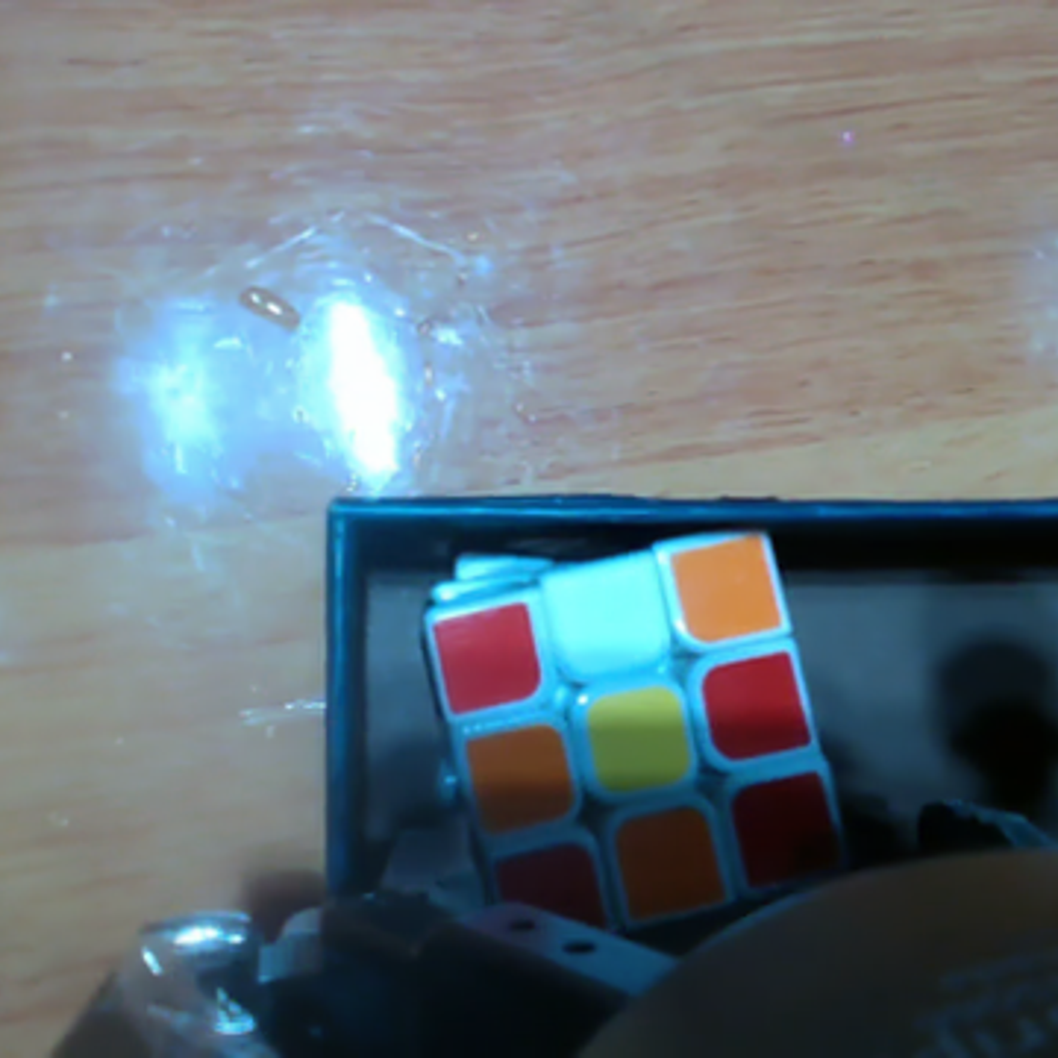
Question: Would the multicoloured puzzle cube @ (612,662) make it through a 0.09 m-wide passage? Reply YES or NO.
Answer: YES

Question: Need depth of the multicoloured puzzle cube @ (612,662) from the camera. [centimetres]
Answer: 18.8 cm

